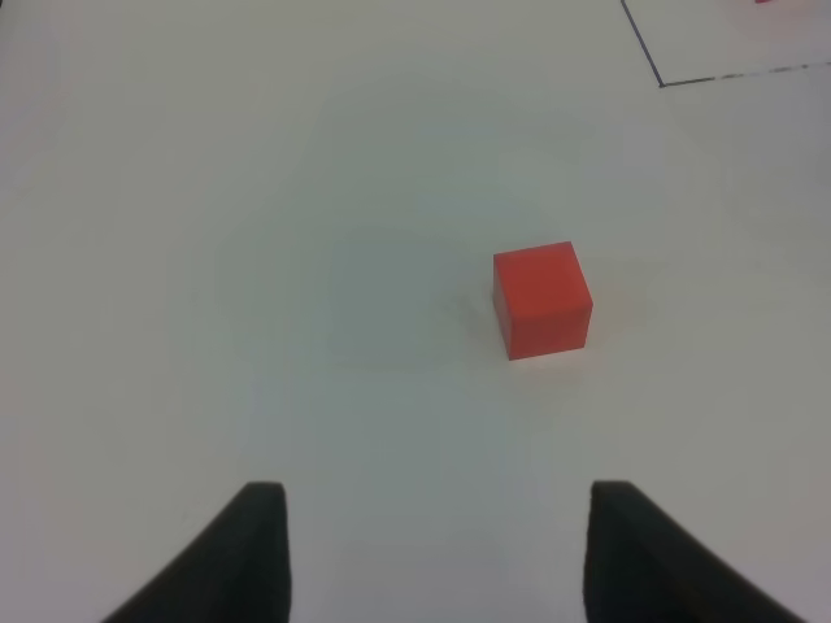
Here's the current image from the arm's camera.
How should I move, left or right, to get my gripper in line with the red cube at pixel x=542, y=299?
Should be right.
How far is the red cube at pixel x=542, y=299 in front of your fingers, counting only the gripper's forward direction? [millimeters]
Roughly 234 millimetres.
